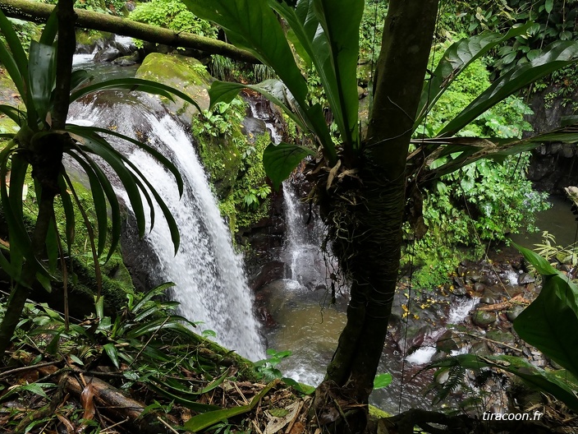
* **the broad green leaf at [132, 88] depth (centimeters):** 178.2
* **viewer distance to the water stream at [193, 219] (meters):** 4.470
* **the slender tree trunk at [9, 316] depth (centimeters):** 153.4
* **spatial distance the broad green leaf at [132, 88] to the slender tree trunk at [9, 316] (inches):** 38.9
